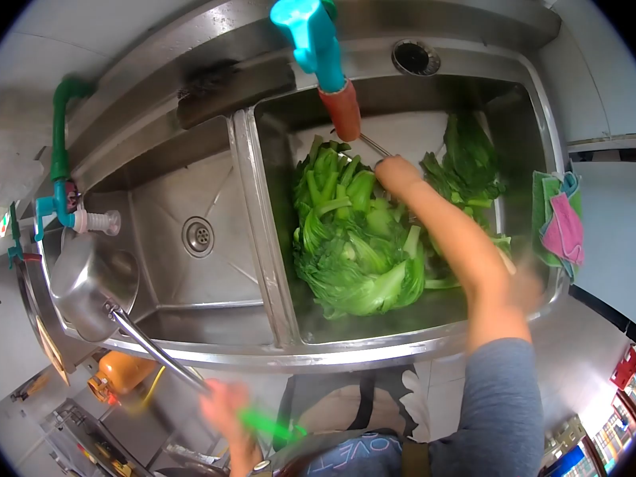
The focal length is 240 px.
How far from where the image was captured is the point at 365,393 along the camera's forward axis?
0.426 metres

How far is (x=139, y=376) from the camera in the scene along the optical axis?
1220 millimetres

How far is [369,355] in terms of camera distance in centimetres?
37.8

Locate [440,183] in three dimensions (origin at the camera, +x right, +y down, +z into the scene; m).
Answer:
(0.273, -0.125, 0.488)

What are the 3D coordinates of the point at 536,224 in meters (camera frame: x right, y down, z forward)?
(0.441, -0.033, 0.341)

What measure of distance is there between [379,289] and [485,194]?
364 mm

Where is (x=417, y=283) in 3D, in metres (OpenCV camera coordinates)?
(0.193, 0.085, 0.439)

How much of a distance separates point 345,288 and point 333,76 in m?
0.356

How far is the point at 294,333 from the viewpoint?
0.394 m

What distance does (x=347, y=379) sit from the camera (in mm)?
510

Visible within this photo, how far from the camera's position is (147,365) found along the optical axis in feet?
4.334

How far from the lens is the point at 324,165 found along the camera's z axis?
481 mm

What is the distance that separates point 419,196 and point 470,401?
290 millimetres

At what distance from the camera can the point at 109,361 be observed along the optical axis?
1.073m

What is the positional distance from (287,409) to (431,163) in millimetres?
675

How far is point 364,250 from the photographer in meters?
0.436
